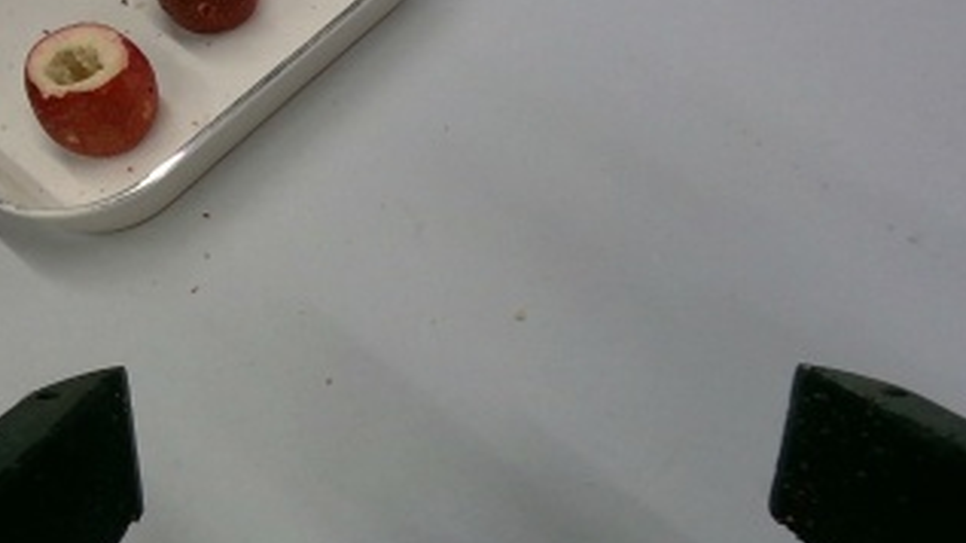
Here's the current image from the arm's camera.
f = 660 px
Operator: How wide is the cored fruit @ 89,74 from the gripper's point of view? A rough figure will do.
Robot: The cored fruit @ 89,74 measures 0.03 metres across.
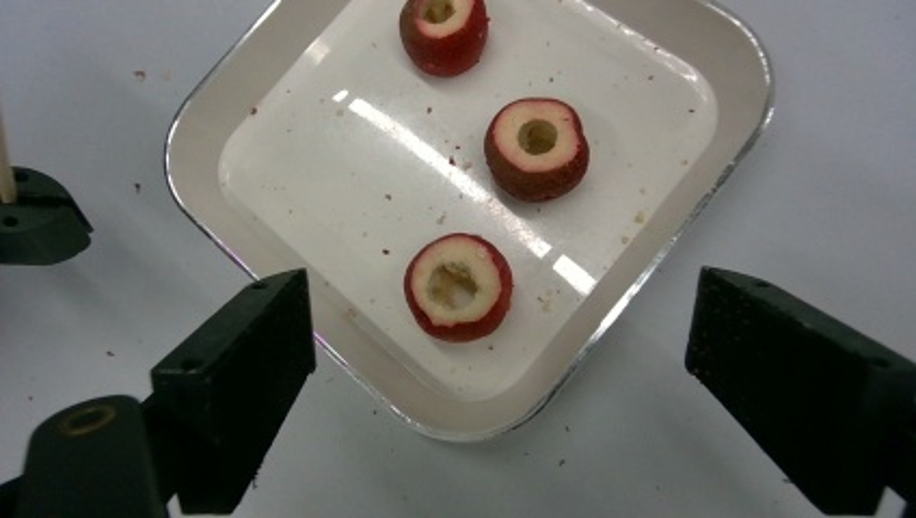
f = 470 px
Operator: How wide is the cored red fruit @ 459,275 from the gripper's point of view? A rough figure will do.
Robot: The cored red fruit @ 459,275 measures 0.03 metres across.
